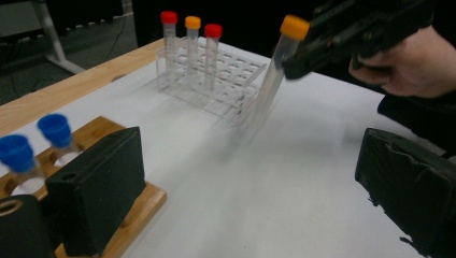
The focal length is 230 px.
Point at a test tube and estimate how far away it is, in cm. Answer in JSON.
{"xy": [213, 29], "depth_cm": 29.5}
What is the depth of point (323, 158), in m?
0.33
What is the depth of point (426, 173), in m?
0.06
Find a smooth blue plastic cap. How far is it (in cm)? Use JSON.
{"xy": [16, 152], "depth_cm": 12.8}
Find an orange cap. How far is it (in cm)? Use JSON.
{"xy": [295, 25], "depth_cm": 18.2}
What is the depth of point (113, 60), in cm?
50.1
